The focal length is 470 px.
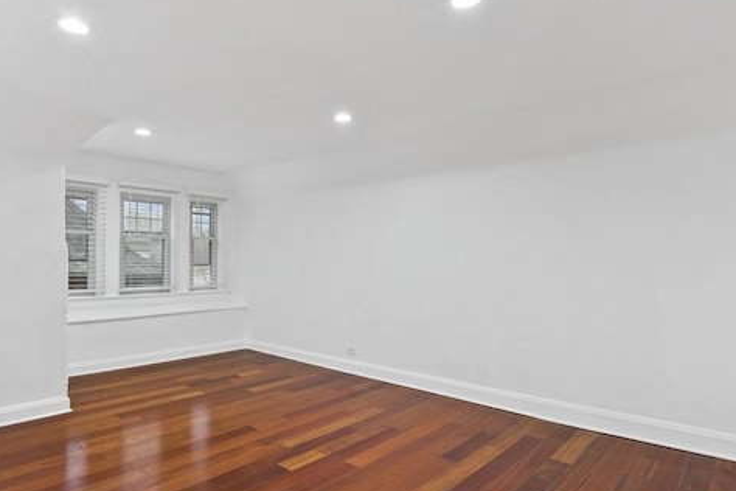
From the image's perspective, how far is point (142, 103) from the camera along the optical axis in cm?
323

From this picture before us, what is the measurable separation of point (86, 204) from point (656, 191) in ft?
17.6

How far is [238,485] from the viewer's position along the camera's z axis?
8.27 ft

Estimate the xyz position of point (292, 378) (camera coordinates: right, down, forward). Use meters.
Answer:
(-0.81, 1.42, 4.84)

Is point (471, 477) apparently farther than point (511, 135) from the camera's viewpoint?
No

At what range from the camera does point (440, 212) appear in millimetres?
4661

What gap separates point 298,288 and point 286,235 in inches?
27.6

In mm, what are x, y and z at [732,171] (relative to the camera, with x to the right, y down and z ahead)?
(2342, -465, 3353)

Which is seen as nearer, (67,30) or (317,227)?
(67,30)

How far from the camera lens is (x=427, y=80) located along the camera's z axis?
3.01 meters

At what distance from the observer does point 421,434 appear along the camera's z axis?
11.4 ft

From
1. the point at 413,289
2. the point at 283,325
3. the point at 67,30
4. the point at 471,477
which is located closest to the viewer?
the point at 67,30

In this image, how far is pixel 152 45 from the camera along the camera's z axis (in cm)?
237

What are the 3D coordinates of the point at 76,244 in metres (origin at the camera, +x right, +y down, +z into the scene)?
(-3.23, -0.01, 4.86)

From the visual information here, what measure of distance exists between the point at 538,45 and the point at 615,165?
1571 millimetres

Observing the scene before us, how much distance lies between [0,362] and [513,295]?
4157 mm

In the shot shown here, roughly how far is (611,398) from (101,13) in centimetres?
408

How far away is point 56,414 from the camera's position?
11.2ft

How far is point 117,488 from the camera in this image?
94.1 inches

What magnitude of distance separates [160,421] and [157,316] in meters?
2.03

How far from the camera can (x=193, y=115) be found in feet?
11.7

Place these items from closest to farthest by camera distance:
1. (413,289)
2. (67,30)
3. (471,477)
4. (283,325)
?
(67,30), (471,477), (413,289), (283,325)

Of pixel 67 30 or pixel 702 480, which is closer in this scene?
pixel 67 30
